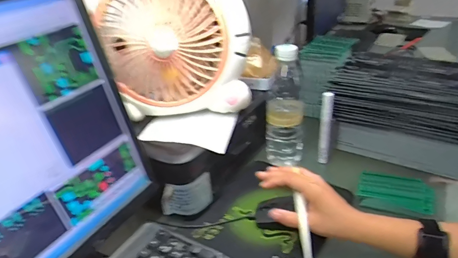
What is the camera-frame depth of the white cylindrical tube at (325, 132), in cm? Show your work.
Edge pixels: (328, 91), (322, 164)
True span across the line of sight ~ 13.6 cm
Span in the image = sqrt((328 - 322)**2 + (164 - 91)**2) = 73 px
Focal length ~ 340 px
Distance from the camera = focal length * true span / span in the image = 340 * 13.6 / 73 = 63.3 cm
